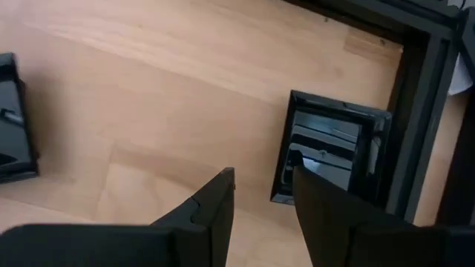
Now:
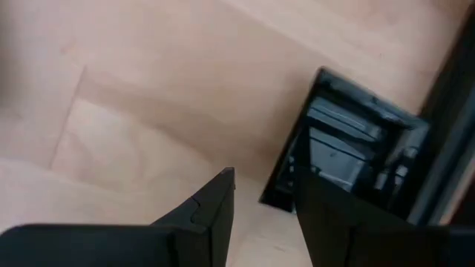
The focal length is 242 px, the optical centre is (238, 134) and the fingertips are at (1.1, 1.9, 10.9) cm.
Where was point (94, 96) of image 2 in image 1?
[123, 161]
